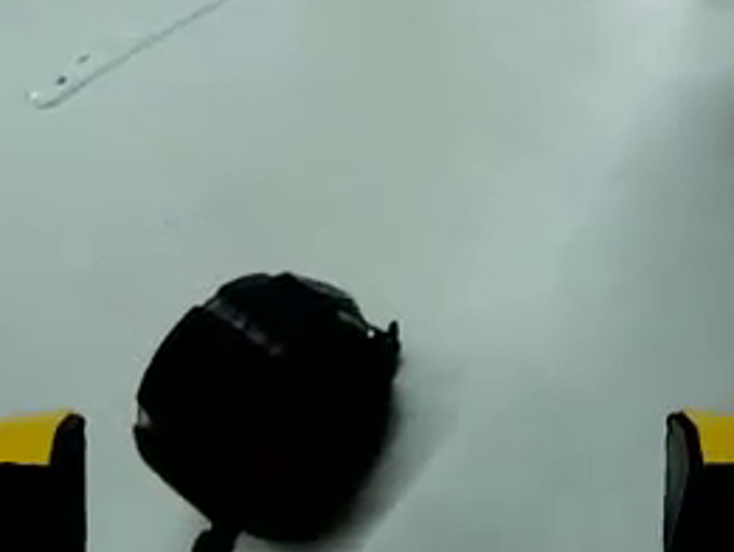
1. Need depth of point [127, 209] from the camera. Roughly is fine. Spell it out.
three hundred forty-one millimetres
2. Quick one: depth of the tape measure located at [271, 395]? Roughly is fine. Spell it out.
one hundred sixty-eight millimetres
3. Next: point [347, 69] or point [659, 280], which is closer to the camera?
point [659, 280]
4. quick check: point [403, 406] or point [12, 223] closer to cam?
point [403, 406]
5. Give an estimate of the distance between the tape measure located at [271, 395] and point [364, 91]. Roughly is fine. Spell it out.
two hundred seventy-nine millimetres
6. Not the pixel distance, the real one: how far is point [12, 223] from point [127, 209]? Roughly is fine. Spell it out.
eighty-nine millimetres
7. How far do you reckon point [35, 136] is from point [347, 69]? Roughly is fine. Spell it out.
two hundred fifty-two millimetres
